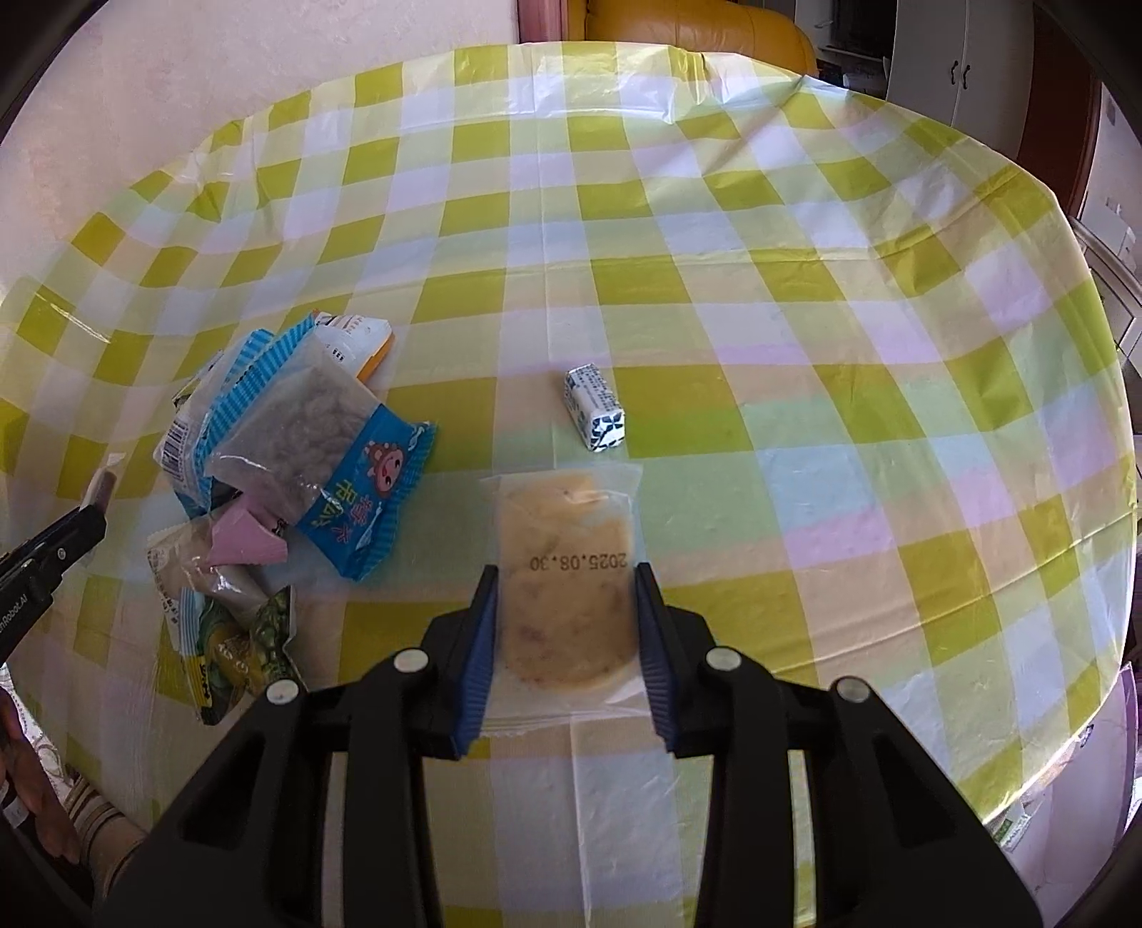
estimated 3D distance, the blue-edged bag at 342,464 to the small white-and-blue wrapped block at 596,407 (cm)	10
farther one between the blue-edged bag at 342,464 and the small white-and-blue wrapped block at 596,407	small white-and-blue wrapped block
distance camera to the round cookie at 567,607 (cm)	11
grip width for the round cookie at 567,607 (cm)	3
